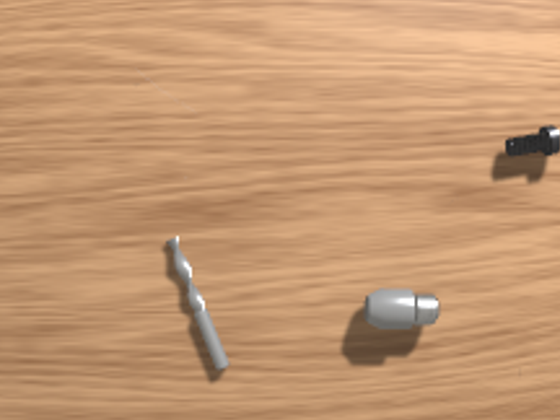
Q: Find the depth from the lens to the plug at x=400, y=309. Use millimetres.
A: 298 mm
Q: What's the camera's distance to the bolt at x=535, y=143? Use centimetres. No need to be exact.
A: 31 cm
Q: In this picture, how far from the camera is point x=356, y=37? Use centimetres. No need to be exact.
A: 31 cm
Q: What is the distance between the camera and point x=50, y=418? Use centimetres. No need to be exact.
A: 31 cm
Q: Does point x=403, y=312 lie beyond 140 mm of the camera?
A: Yes
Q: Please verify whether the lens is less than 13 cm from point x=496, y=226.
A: No
